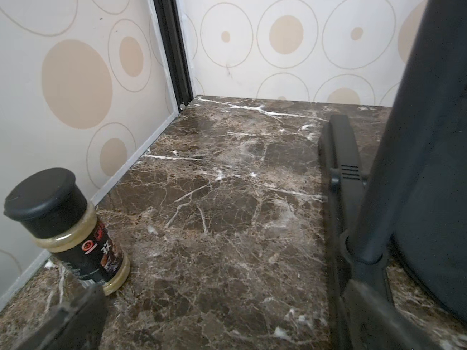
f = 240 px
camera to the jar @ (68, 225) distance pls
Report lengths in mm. From where the picture was taken, the jar @ (68, 225) is about 159 mm away.
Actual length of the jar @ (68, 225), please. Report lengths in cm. Measured end to end, the jar @ (68, 225) is approximately 10.8 cm.
